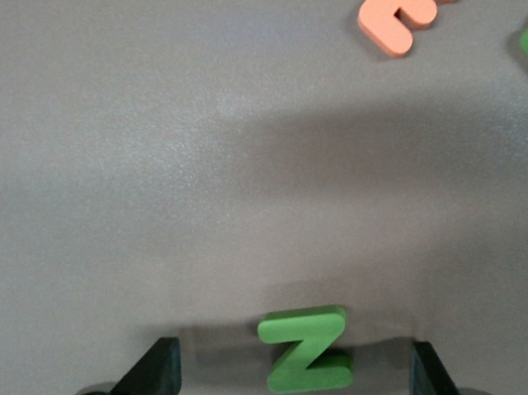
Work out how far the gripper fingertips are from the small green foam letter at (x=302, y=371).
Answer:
2.3 centimeters.
